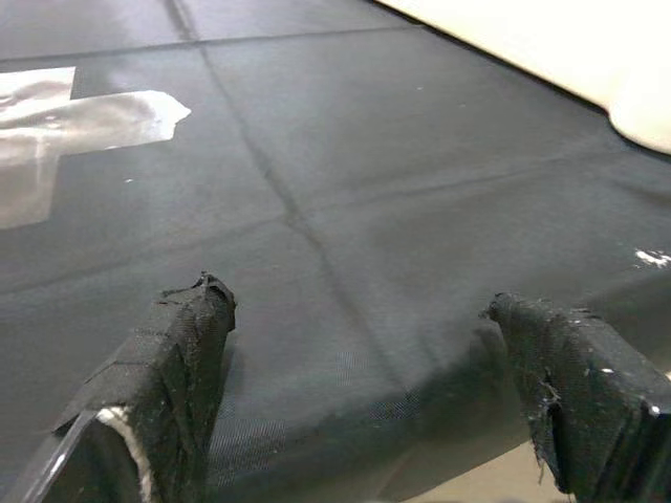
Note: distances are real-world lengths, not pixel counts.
Compute the norm of the vector from point (135, 132) to point (145, 225).
=> 7.3 centimeters
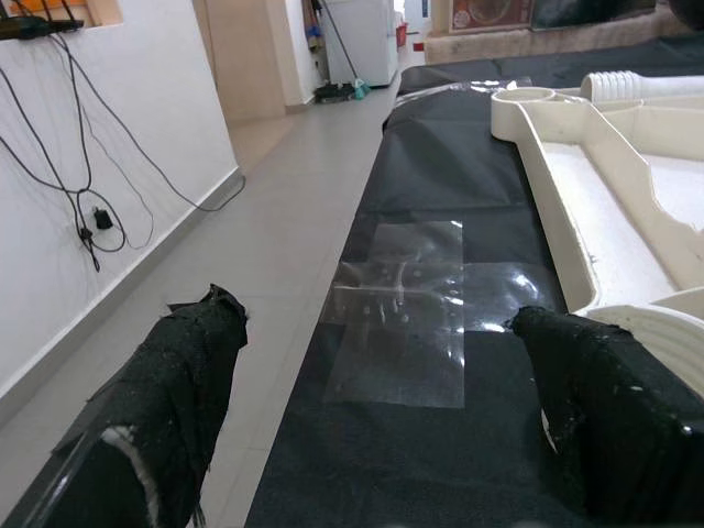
Compute the norm of the vector from point (429, 50) to point (629, 152).
=> 88.5 centimeters
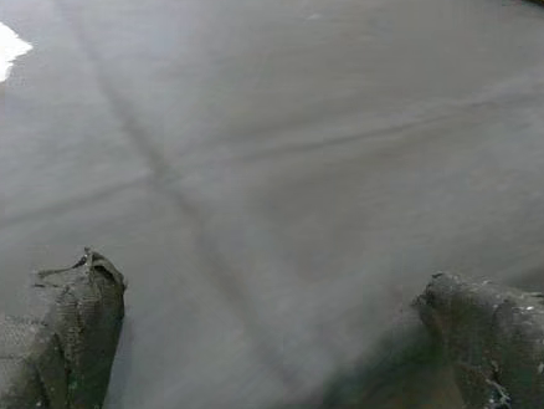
Compute the norm of the vector from point (273, 83) to point (448, 218).
=> 9.0 centimeters
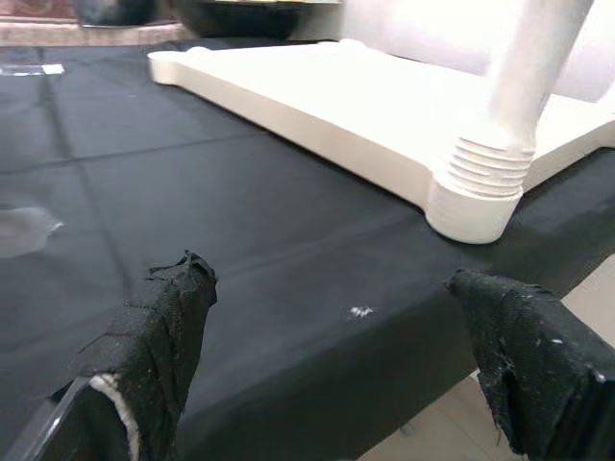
Compute the norm of the vector from point (219, 227) to point (117, 191).
=> 9.9 centimeters
